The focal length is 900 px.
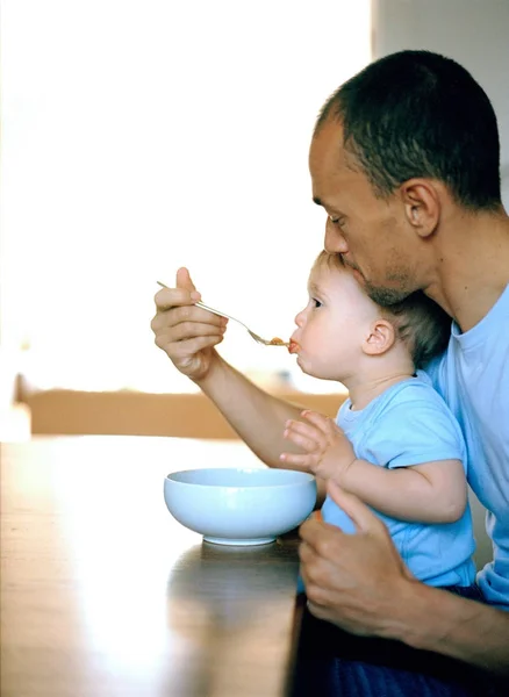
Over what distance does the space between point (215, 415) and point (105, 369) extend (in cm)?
57

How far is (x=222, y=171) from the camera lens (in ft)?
13.4

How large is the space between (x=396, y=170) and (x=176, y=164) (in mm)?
3080

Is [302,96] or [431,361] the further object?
[302,96]

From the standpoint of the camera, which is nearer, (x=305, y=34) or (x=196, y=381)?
(x=196, y=381)

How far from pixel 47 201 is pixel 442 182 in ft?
10.8

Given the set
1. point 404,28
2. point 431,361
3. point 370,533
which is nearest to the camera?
point 370,533

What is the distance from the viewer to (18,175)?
4172mm

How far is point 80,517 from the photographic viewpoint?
124 cm

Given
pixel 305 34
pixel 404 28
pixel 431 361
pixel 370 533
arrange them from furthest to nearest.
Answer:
pixel 305 34 → pixel 404 28 → pixel 431 361 → pixel 370 533

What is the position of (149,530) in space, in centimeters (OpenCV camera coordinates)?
(-14, 24, 119)

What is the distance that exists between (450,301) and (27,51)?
3425 millimetres

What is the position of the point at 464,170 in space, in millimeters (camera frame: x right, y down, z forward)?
(261, -222, 1126)

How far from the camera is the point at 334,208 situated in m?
1.20

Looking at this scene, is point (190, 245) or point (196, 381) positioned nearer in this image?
point (196, 381)

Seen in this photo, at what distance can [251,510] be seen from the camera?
3.47 ft

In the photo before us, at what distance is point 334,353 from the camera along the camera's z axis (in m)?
1.34

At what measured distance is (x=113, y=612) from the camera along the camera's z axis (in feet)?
2.79

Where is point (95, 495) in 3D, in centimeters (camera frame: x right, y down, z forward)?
(-24, 22, 138)

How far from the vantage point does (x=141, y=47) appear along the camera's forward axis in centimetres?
404

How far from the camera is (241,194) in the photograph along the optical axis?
4.07 meters

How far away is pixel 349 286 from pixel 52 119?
10.4 feet

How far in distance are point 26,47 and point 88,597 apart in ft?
12.1
